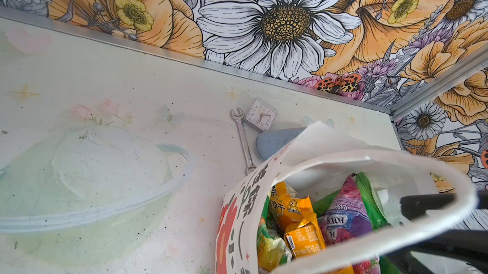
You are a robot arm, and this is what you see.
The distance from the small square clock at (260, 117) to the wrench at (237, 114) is 51 mm.
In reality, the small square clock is 57 mm wide.
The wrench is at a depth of 465 mm.
